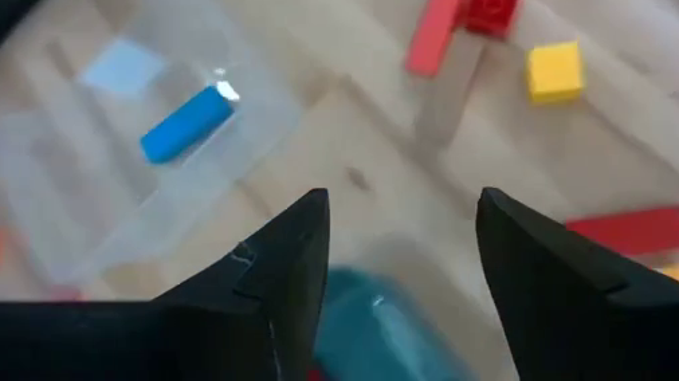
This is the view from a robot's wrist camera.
[request] Which way must the camera pan, left or right, for the red cube at (493,6) to arrive at the middle of the frame?
[reply] right
[request] Suppose you stand behind the camera facing the same way. Which shoulder, right or left, is the yellow cube at (554,70) farther from?
[reply] left
[request] If this image were projected onto a thin translucent screen, which side of the yellow cube at (554,70) would the red bar seem to be on, left or right, to someone standing behind the screen?
[reply] right
